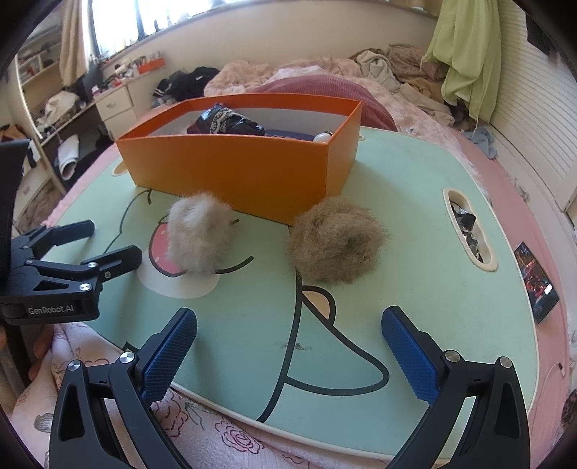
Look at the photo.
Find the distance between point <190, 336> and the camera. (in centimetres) 10.1
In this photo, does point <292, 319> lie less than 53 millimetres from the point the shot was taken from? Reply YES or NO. NO
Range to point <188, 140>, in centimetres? 13.5
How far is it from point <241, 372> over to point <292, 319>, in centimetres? 4.1
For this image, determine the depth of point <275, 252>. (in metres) 0.151
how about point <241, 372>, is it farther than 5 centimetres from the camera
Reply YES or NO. YES
